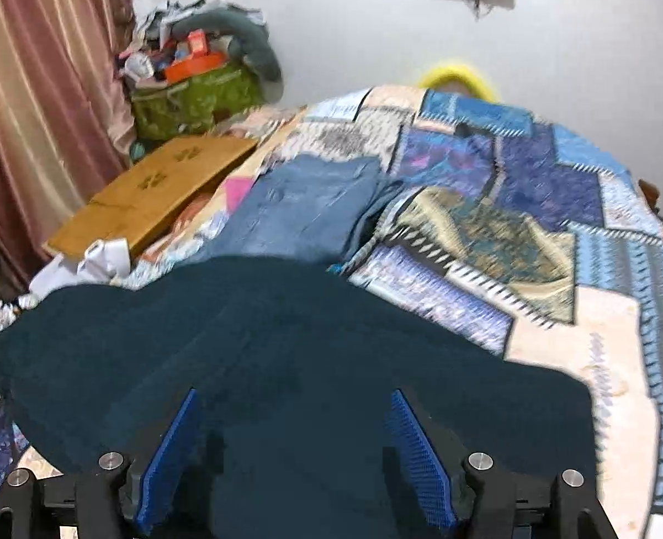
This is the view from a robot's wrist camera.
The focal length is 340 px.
Input: Given pixel x=248, y=204 and the patchwork-quilted bed at x=552, y=253, return the one farther from the camera.
Output: pixel x=248, y=204
Input: Identify the one closer to the camera: pixel x=452, y=508 or pixel x=124, y=267.
Output: pixel x=452, y=508
Input: In this picture, how far from the camera is pixel x=255, y=124 (cm)?
Output: 95.4
